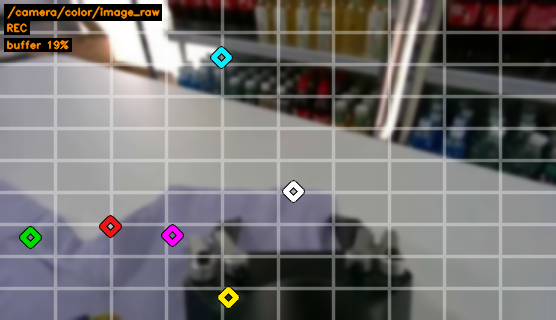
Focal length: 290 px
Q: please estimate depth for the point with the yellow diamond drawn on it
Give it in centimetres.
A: ~13.8cm
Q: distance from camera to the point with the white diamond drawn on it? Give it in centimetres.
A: ~25.2cm
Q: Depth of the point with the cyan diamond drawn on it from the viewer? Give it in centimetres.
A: ~134.9cm
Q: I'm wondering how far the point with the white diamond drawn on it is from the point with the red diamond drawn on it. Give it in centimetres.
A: ~15.1cm
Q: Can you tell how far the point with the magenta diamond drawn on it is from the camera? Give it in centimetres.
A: ~21.7cm
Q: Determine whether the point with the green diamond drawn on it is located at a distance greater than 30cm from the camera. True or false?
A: false
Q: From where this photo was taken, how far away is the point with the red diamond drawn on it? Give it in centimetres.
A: ~22.7cm
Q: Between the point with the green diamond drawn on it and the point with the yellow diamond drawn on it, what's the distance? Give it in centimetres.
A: ~18.6cm
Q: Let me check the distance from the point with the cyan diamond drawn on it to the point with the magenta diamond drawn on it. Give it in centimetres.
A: ~127.6cm
